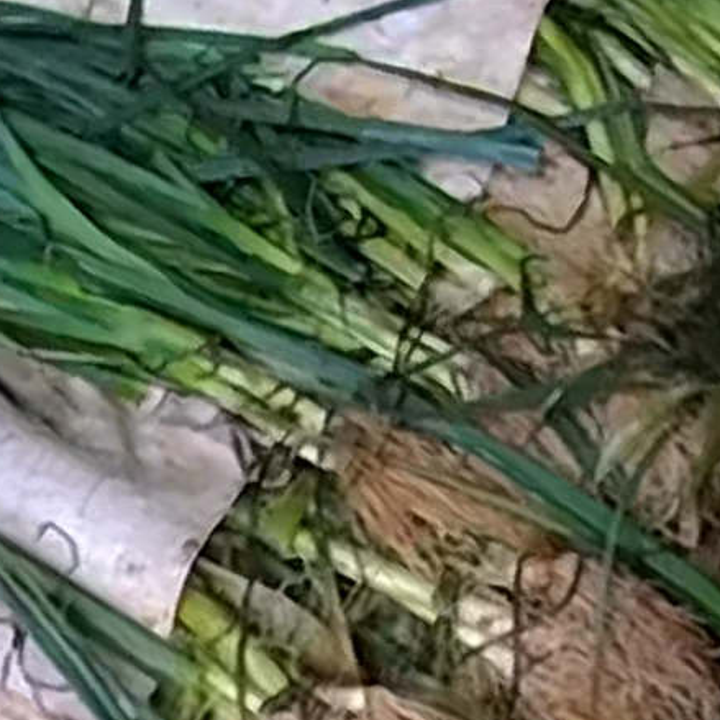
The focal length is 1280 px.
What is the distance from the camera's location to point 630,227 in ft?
2.493

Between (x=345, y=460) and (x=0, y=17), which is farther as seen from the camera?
(x=0, y=17)

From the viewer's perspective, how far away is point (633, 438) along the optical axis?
25.56 inches

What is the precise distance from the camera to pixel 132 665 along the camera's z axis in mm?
582

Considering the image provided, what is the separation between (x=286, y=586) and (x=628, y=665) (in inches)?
6.44

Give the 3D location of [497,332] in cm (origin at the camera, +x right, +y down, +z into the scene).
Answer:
(7.4, -1.5, 69.5)

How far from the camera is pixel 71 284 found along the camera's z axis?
74.5cm

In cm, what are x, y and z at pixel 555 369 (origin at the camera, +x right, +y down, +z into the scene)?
(10.2, 0.5, 67.9)

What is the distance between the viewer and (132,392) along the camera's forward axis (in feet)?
2.299

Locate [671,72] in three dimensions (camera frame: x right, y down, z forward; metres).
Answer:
(0.203, -0.187, 0.830)

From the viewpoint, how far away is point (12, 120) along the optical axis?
0.812m

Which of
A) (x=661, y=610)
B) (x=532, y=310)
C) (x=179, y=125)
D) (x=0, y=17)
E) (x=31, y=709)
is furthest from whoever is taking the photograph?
(x=0, y=17)

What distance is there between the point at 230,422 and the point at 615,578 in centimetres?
20.9

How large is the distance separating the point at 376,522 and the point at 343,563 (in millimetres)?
27

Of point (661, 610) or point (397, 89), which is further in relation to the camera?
point (397, 89)

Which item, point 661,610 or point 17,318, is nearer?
point 661,610

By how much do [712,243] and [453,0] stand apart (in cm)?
23.3

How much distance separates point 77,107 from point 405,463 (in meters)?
0.344

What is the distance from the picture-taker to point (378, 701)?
0.582 m

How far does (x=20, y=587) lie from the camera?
58.7 centimetres

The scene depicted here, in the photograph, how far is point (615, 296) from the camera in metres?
0.707

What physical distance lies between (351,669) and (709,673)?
0.553ft

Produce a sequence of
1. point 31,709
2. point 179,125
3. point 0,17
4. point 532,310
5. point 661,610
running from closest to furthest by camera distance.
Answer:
point 31,709
point 661,610
point 532,310
point 179,125
point 0,17
